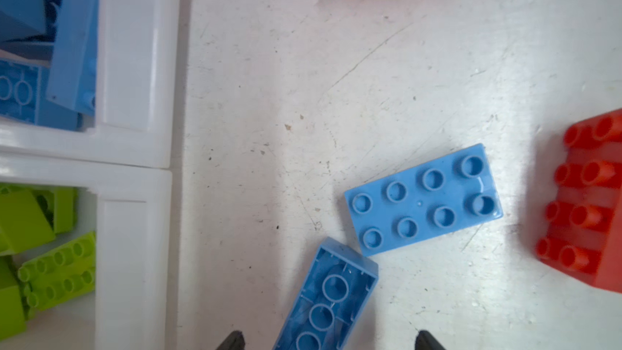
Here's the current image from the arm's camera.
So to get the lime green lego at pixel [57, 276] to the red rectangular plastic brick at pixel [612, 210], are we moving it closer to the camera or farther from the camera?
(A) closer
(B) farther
(A) closer
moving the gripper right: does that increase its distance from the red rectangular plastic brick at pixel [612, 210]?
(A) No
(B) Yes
(A) No
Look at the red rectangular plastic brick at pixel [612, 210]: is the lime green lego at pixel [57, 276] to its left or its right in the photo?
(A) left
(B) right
(A) left
